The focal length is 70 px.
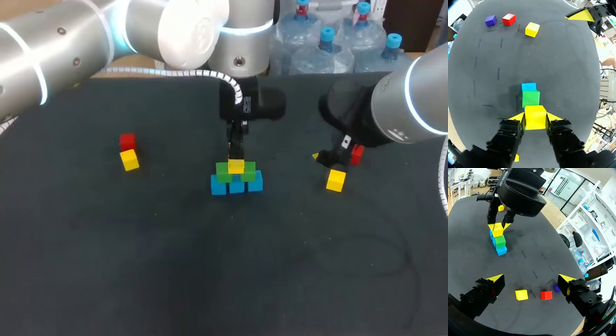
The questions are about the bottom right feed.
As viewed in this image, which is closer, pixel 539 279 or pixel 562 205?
pixel 539 279

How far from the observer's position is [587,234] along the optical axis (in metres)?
1.034

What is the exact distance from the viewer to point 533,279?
0.256 m

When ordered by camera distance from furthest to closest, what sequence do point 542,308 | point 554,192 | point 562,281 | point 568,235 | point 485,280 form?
point 554,192
point 568,235
point 542,308
point 562,281
point 485,280

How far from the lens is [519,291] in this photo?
18.9cm

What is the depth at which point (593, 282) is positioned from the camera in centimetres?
118.2

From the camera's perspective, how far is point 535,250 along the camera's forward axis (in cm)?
32.1

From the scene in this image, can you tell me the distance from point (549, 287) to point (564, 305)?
0.412 ft

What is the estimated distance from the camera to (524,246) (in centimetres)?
30.8

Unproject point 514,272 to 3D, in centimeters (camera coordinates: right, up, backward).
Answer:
(-6.2, -6.9, -24.2)

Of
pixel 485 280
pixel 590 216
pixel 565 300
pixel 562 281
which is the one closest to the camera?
pixel 485 280

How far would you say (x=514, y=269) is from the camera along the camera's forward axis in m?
0.248

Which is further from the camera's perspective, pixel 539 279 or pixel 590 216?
pixel 590 216

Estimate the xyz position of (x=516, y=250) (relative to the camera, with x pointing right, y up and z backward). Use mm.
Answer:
(-62, 5, -283)

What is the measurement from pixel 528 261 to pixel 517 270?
5.9 centimetres

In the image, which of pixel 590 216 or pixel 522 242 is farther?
pixel 590 216

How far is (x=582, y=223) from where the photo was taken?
1.059 metres

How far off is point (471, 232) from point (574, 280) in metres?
0.363

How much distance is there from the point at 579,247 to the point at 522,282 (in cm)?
140.0

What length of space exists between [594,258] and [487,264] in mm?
1550

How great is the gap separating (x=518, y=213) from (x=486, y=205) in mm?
437

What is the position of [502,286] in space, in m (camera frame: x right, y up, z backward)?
(-0.041, -0.049, -0.089)

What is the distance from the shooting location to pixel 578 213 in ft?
3.416
